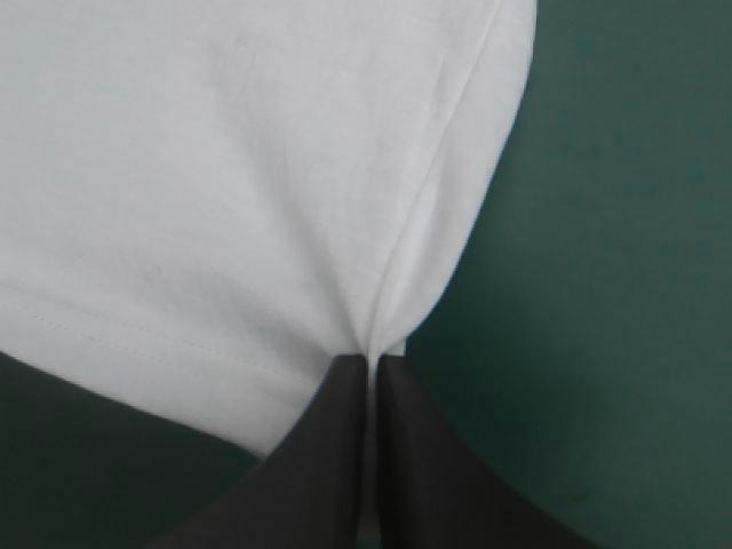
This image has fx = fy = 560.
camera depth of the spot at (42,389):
22.2 cm
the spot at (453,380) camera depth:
19.9 cm
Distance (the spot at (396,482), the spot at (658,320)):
14.8 cm
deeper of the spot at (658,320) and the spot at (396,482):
the spot at (658,320)
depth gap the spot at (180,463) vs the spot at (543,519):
14.6 cm
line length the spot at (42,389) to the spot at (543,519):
21.6 cm
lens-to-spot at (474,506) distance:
6.8 cm
